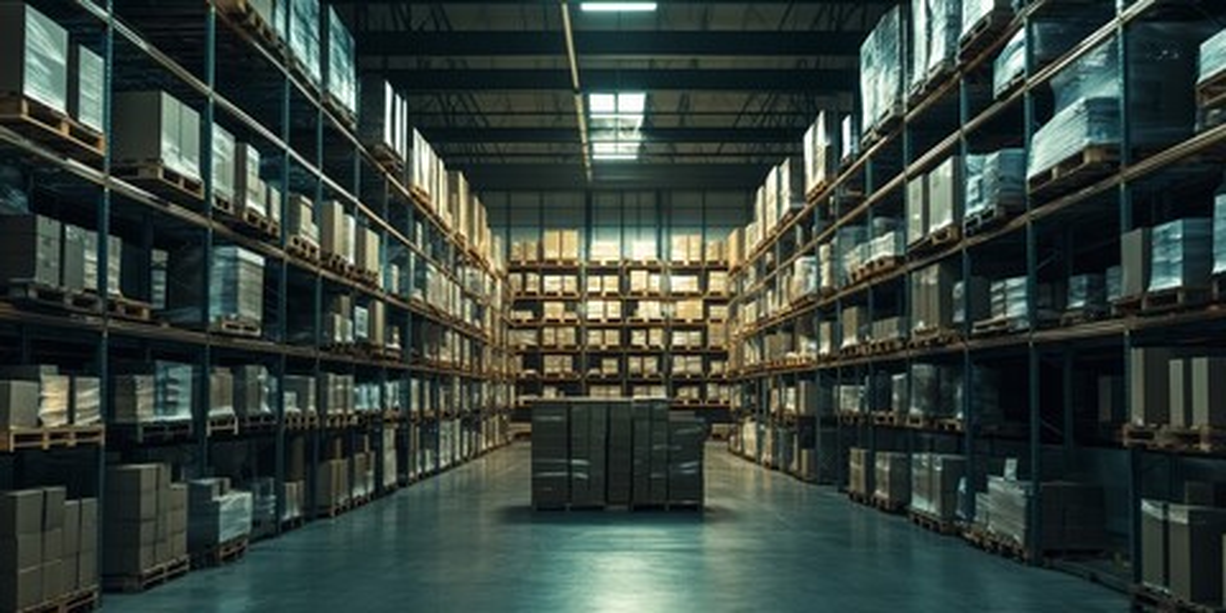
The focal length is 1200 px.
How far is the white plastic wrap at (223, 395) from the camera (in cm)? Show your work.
Edges: (220, 366), (221, 416)
True size: about 38.3 cm
Size in the image = sqrt((221 - 220)^2 + (416 - 366)^2) = 50 px
Distance from the camera = focal length * true size / size in the image = 1200 * 38.3 / 50 = 919.2 cm
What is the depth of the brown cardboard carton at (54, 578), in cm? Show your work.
Edges: (52, 559), (53, 600)
True size: about 21.5 cm
Size in the image = sqrt((53 - 52)^2 + (600 - 559)^2) = 41 px
Distance from the camera = focal length * true size / size in the image = 1200 * 21.5 / 41 = 629.3 cm
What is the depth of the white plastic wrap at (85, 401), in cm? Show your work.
Edges: (85, 375), (85, 426)
True size: about 29.1 cm
Size in the image = 426 - 375 = 51 px
Distance from the camera = focal length * true size / size in the image = 1200 * 29.1 / 51 = 684.7 cm
